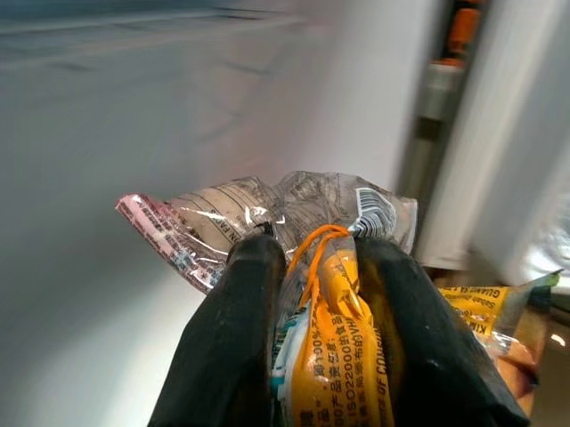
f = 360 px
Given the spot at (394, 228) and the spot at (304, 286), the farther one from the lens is the spot at (394, 228).
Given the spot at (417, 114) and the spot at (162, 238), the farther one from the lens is the spot at (417, 114).
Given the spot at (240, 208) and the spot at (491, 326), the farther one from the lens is the spot at (240, 208).
